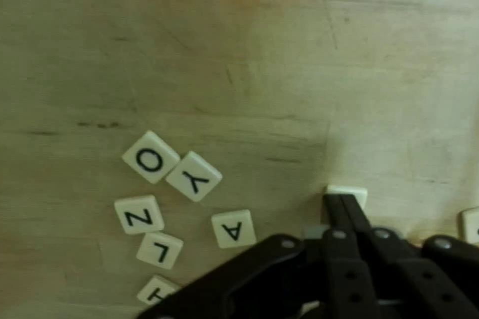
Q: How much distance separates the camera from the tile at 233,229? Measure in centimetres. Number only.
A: 17.9
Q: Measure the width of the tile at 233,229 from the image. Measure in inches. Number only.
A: 0.8
